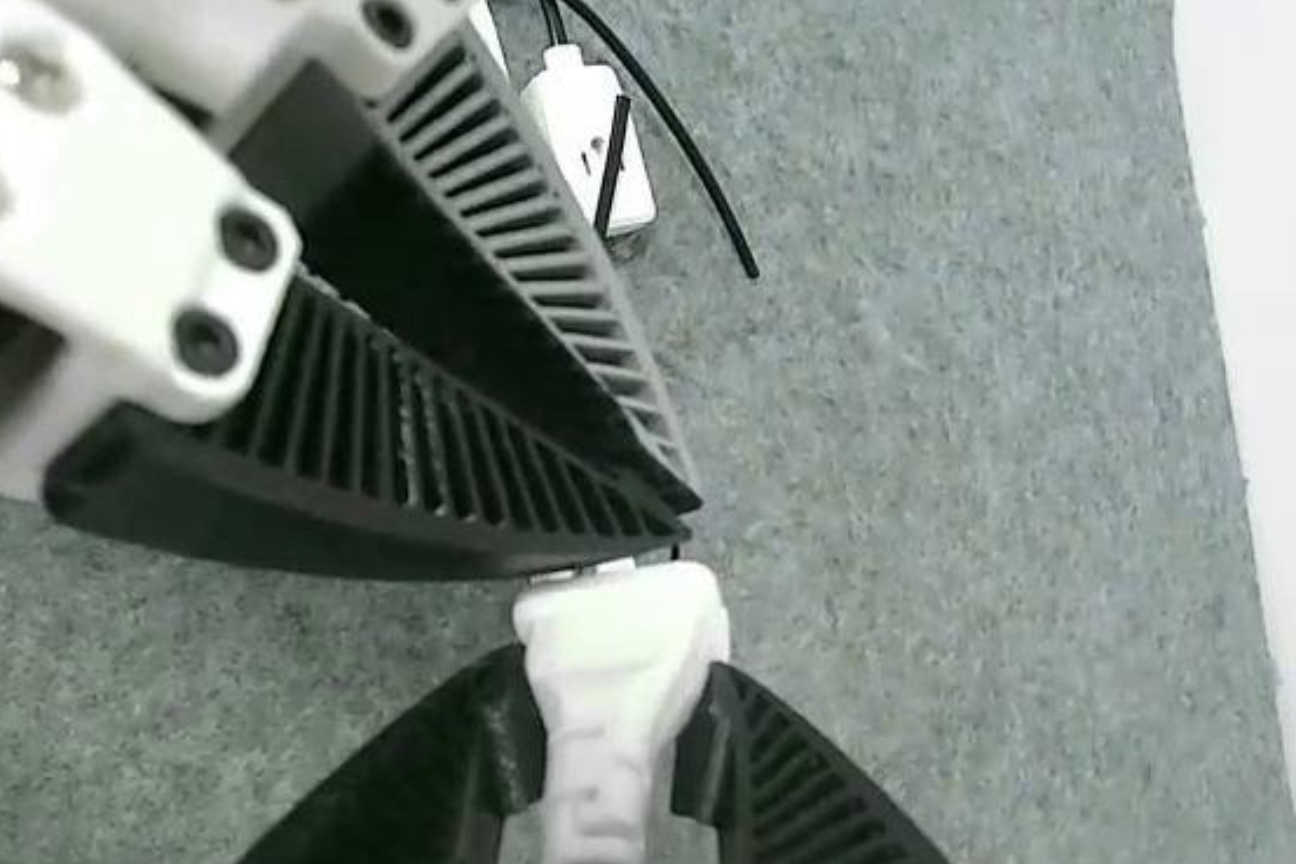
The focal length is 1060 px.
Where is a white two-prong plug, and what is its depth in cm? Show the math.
Position in the image: (617, 649)
Edges: (614, 563), (646, 831)
Size in pixels = √((646 − 614)² + (831 − 563)²) = 270 px
Real size ≈ 3.3 cm
Depth = focal length × real size / size in pixels = 1060 × 3.3 / 270 = 13.0 cm
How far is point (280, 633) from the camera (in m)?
0.297
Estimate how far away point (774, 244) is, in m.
0.388
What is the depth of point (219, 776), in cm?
28.6
